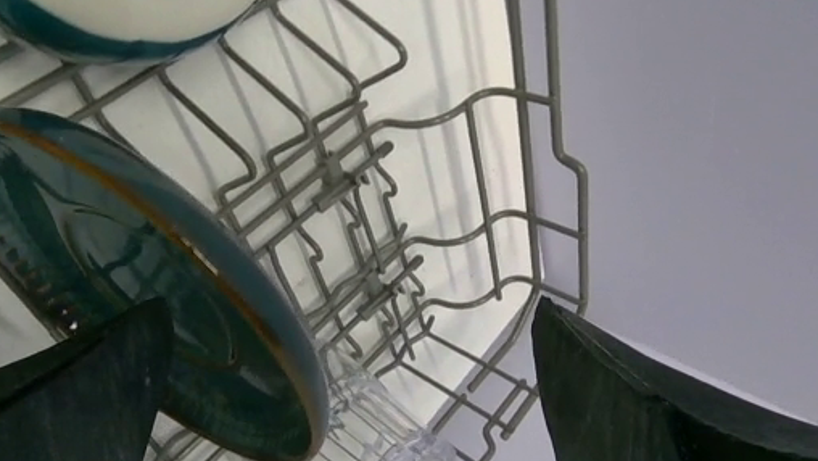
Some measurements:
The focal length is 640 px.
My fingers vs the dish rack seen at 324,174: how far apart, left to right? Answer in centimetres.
About 2.0 centimetres to the left, I think.
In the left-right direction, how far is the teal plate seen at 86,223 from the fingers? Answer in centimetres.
Roughly 7.9 centimetres to the left for the teal plate seen at 86,223.
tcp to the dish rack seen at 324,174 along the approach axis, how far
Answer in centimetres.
14.8 centimetres ahead.
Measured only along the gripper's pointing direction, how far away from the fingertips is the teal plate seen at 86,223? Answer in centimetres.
Roughly 4.0 centimetres.
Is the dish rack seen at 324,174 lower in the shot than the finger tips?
No.
